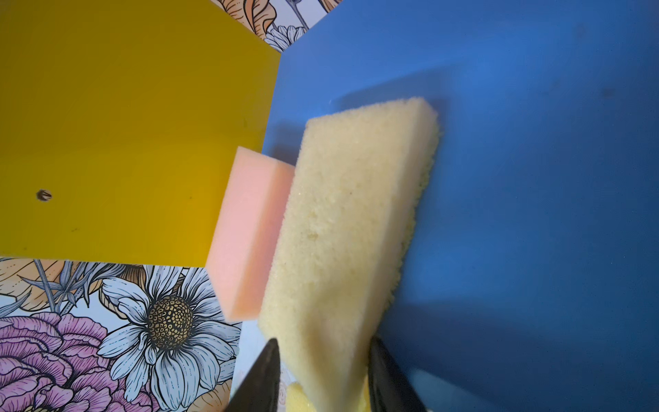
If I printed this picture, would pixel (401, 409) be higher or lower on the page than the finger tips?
lower
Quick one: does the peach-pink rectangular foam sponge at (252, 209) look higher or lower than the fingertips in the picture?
higher
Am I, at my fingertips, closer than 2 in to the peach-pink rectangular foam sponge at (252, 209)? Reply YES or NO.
NO
